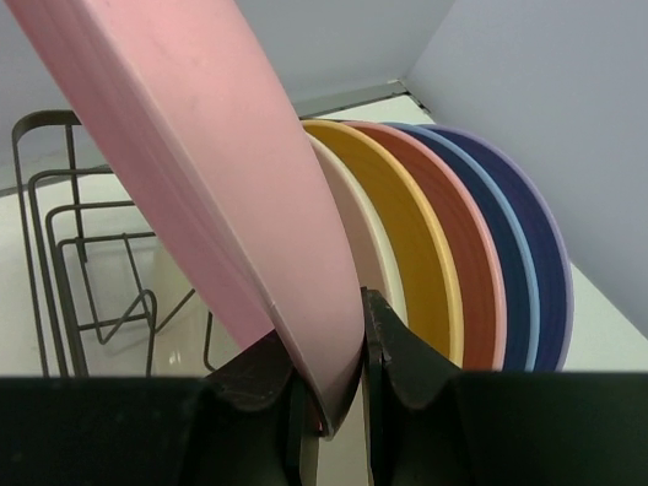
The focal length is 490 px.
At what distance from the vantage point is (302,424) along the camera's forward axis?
0.280 feet

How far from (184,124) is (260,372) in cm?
4.2

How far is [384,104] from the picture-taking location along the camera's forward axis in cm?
63.6

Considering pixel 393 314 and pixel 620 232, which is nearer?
pixel 393 314

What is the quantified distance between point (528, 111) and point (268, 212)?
2.093 feet

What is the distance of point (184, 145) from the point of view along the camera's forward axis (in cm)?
6.9

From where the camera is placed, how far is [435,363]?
3.38 inches

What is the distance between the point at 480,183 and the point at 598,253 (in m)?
0.502

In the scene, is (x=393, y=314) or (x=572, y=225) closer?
(x=393, y=314)

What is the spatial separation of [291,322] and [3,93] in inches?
13.08

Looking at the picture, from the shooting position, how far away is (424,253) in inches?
7.24

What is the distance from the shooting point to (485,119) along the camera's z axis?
0.671m

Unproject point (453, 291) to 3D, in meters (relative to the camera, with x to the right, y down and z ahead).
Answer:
(0.048, 0.018, 0.177)

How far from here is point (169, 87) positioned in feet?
0.221

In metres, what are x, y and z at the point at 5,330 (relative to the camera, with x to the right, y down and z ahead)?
(-0.186, 0.051, 0.288)

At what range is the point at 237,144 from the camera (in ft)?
0.245

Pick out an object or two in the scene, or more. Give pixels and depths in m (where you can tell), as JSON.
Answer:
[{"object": "black wire dish rack", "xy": [52, 247]}, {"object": "pink plate", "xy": [187, 111], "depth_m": 0.069}]

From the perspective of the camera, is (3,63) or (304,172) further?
(3,63)
